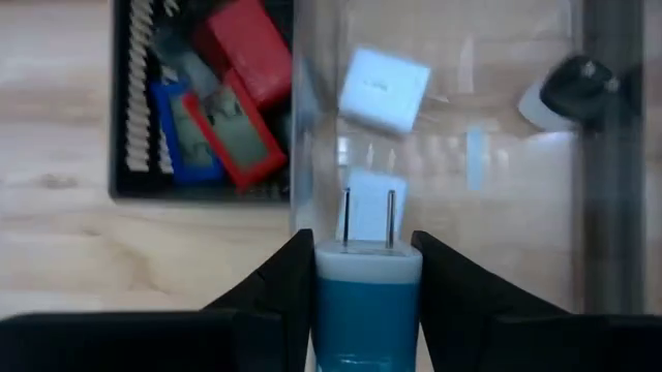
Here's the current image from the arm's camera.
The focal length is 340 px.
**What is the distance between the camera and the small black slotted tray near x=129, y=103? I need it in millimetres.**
About 189 millimetres

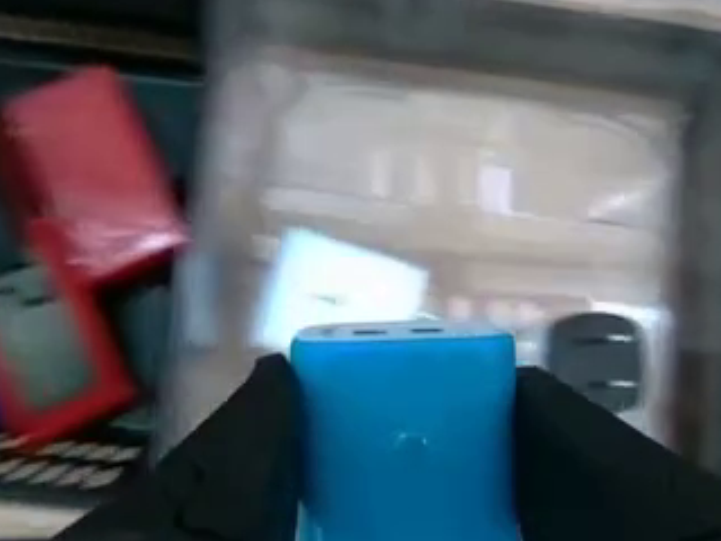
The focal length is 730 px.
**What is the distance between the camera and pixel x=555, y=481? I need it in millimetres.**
About 85 millimetres

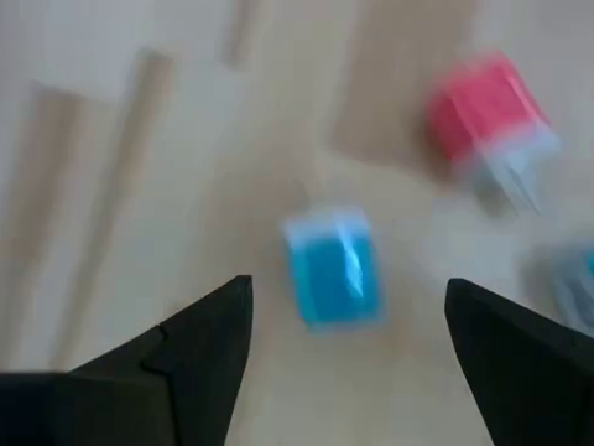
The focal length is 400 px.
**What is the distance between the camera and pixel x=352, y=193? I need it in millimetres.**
About 160 millimetres

